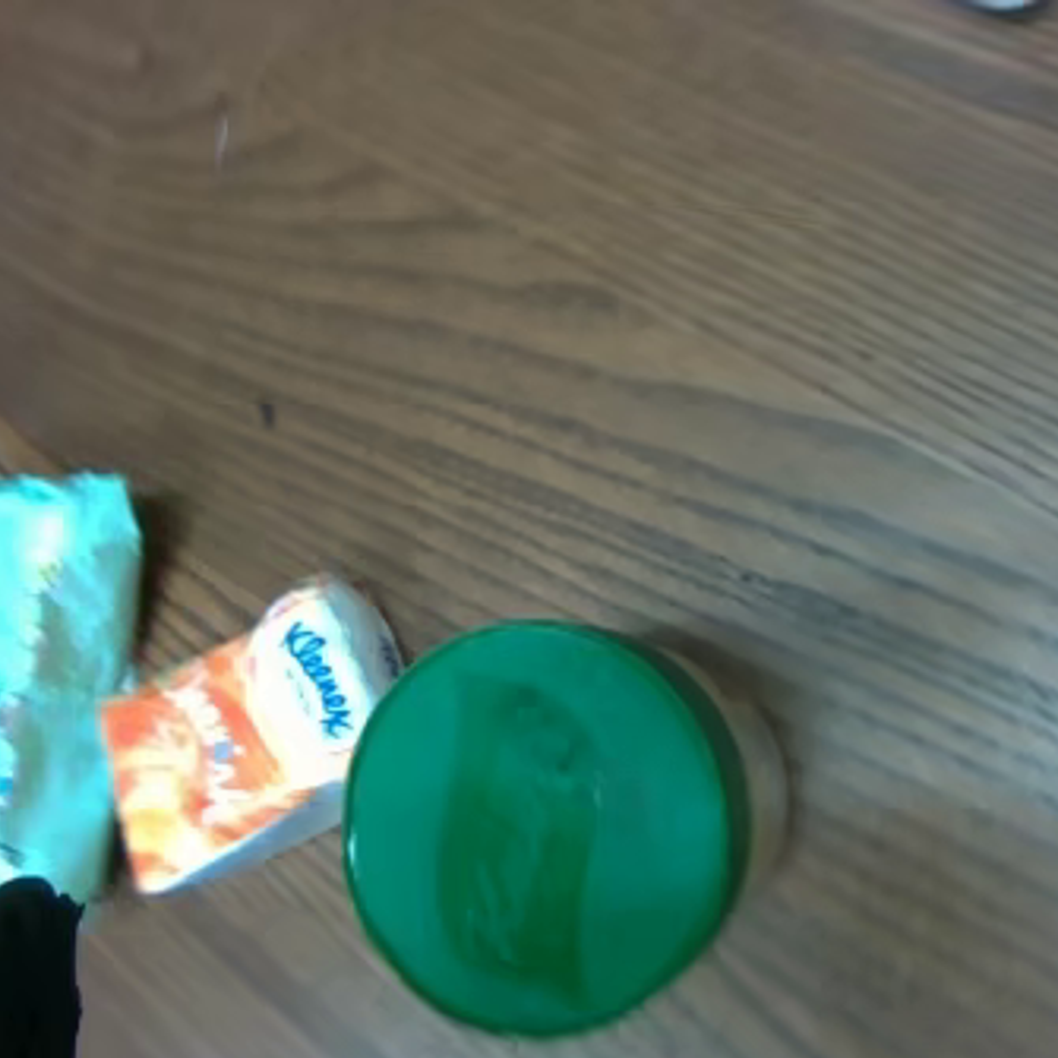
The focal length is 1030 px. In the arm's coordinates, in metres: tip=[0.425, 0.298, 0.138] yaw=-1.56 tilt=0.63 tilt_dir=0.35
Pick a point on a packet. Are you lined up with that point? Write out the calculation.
Packet: at (235, 731)
Going straight down, the gripper lands at: (708, 861)
Gap right in the image: about -0.120 m
Gap up in the image: about 0.018 m
Image right, in the arm's axes = (cos(yaw), sin(yaw)) = (cos(-1.56), sin(-1.56)) = (0.011, -1.000)
Image up, in the arm's axes = (-sin(yaw), cos(yaw)) = (1.000, 0.011)
Move = gap right * image right + gap up * image up = -0.120 * (0.011, -1.000) + 0.018 * (1.000, 0.011) = (0.017, 0.120) m
Target = tip + move = (0.425, 0.298) + (0.017, 0.120) = (0.442, 0.418) m
Length of the move = sqrt(0.017^2 + 0.120^2) = 0.121 m
Lined up (within 0.02 m)? 0.121 >= 0.02, so no
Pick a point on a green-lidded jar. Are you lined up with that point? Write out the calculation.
Green-lidded jar: at (566, 794)
Going straight down, the gripper lands at: (708, 861)
Gap right in the image: about -0.023 m
Gap up in the image: about 0.009 m
Image right, in the arm's axes = (cos(yaw), sin(yaw)) = (cos(-1.56), sin(-1.56)) = (0.011, -1.000)
Image up, in the arm's axes = (-sin(yaw), cos(yaw)) = (1.000, 0.011)
Move = gap right * image right + gap up * image up = -0.023 * (0.011, -1.000) + 0.009 * (1.000, 0.011) = (0.009, 0.023) m
Target = tip + move = (0.425, 0.298) + (0.009, 0.023) = (0.434, 0.321) m
Length of the move = sqrt(0.009^2 + 0.023^2) = 0.025 m
Lined up (within 0.02 m)? 0.025 >= 0.02, so no
